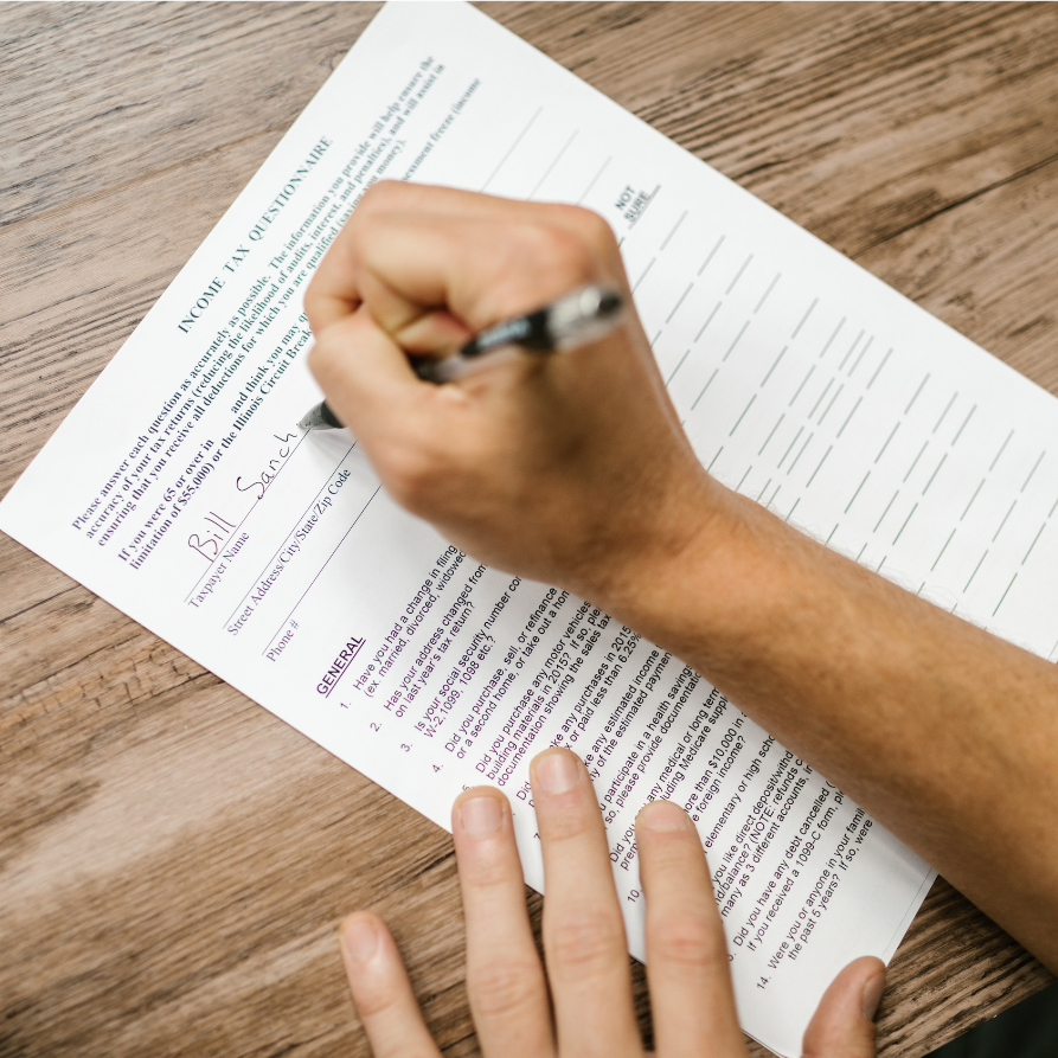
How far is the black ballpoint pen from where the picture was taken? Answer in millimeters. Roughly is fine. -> Roughly 276 millimetres.
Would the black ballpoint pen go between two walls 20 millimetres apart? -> Yes.
